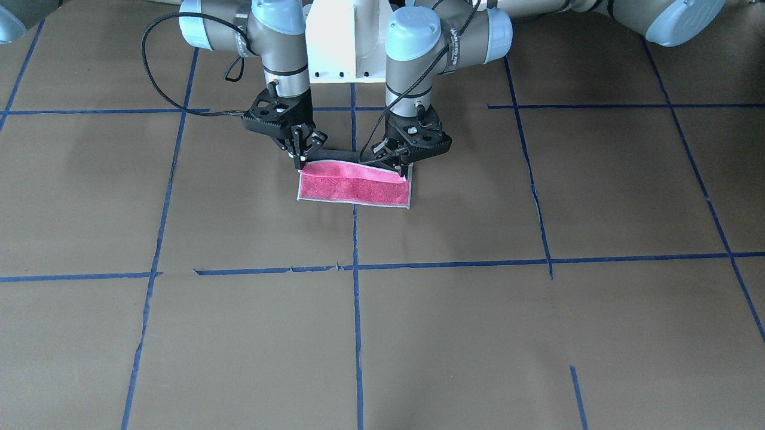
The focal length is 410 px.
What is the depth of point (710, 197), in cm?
94.1
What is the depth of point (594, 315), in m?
0.813
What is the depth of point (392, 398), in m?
0.741
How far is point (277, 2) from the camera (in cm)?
59.8
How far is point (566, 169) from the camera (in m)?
0.958
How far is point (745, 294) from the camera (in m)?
0.847
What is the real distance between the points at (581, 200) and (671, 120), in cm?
35.4
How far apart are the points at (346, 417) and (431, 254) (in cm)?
34.5
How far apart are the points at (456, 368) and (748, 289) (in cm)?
63.9
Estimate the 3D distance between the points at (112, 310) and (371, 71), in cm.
76.1
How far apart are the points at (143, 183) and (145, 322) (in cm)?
30.4
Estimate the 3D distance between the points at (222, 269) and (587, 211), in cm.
78.5
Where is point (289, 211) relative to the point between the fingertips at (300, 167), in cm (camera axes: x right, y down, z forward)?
-2.7, 9.2, 1.6
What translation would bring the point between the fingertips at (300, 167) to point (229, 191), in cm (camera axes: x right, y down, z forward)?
-15.8, 4.8, 2.4
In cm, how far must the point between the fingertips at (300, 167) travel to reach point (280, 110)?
18.5
